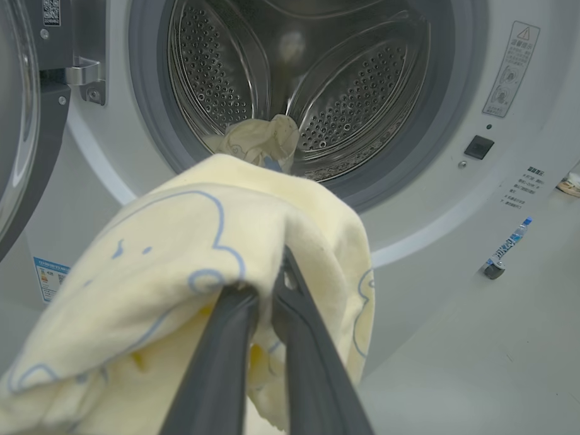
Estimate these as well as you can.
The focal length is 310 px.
1. please estimate depth for the spot at pixel 562,333
100.7 centimeters
2. Tell me the distance from the viewpoint to the spot at pixel 413,207.
38.2 centimeters
3. Estimate depth: the spot at pixel 139,108.
30.9 centimeters
